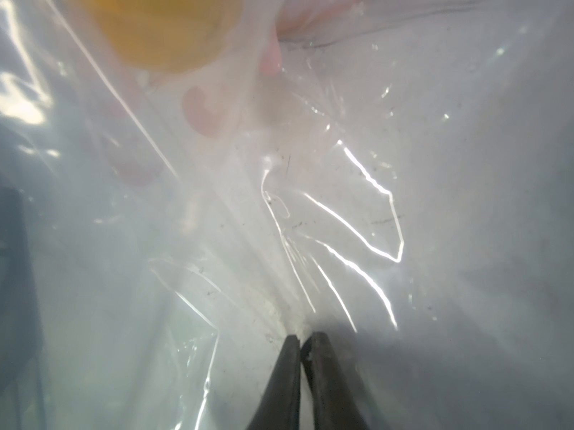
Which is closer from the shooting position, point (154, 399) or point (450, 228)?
point (450, 228)

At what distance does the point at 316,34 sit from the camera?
0.123 m

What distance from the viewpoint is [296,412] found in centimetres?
6.5

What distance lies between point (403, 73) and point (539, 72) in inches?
1.81

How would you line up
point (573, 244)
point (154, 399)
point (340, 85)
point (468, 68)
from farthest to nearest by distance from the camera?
point (154, 399) > point (340, 85) > point (468, 68) > point (573, 244)

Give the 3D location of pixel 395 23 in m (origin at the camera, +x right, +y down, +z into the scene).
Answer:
(0.050, -0.082, 0.105)

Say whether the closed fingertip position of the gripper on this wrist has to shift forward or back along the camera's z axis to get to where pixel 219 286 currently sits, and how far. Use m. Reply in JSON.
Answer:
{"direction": "forward", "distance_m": 0.032}

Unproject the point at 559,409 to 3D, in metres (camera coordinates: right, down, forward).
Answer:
(0.078, 0.052, 0.064)

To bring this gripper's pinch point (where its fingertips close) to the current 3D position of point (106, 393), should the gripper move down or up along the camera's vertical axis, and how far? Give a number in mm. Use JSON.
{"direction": "down", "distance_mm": 47}

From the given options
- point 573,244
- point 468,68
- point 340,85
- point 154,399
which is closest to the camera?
point 573,244

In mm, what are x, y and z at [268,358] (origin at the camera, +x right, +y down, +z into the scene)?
(-8, 59, 109)

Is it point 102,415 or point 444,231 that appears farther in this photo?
point 102,415

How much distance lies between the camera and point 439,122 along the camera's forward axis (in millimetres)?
90

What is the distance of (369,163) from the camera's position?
10.0 centimetres

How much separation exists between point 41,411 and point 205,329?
14.6 cm

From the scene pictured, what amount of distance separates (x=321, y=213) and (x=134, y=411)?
141 millimetres

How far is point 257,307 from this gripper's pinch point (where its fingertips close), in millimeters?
31

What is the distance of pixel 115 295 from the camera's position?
0.161 metres

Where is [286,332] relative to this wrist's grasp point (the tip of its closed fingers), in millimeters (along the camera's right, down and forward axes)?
(-8, -1, 11)

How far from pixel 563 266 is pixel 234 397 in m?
0.133

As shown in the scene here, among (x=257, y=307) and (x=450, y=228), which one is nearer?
(x=450, y=228)

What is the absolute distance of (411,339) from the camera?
8.4cm

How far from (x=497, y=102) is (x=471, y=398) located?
0.096 m

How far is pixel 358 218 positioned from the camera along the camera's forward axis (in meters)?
0.099

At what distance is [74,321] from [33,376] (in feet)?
0.171

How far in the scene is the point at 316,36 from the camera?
0.405 feet

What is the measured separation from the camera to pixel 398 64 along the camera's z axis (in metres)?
0.101
